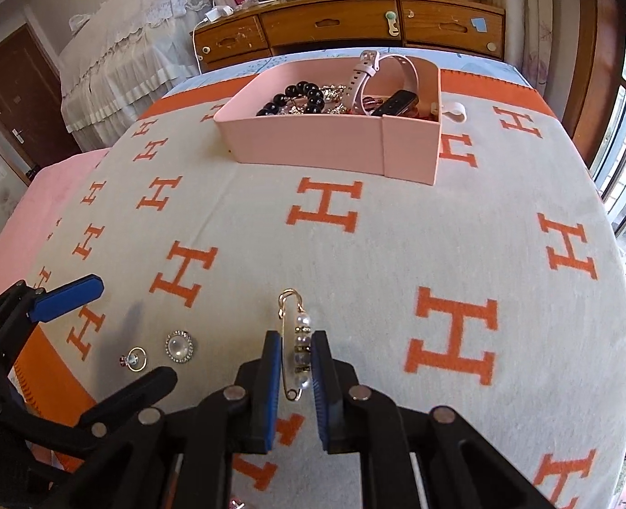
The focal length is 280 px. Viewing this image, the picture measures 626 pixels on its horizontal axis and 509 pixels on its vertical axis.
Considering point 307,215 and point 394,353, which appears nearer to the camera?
point 394,353

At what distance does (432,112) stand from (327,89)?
0.122 metres

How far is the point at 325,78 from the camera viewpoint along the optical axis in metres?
0.252

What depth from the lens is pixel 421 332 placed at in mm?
125

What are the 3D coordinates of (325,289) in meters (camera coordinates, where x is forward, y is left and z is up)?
(0.149, -0.007, -0.019)

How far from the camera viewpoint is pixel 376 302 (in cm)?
13.9

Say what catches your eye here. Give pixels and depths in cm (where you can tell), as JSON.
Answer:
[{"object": "pink rectangular plastic tray", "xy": [317, 144], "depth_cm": 18.4}, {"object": "pale pink strapped watch", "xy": [369, 73], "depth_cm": 16.8}, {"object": "black bead bracelet", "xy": [294, 96]}]

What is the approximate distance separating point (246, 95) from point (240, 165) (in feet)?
0.242

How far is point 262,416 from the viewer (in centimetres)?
6.9

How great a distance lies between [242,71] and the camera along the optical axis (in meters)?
0.406

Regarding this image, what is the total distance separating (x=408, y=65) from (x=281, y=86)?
0.460ft

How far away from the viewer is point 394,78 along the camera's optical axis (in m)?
0.225

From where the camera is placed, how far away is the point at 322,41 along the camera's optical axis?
0.773 metres

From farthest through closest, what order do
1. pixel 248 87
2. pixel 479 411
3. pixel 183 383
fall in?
pixel 248 87 > pixel 183 383 > pixel 479 411

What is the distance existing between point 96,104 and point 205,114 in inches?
63.26

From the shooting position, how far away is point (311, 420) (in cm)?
11.3

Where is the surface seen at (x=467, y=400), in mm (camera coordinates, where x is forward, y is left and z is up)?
(101, -73, -66)

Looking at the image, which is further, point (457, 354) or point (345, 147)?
point (345, 147)
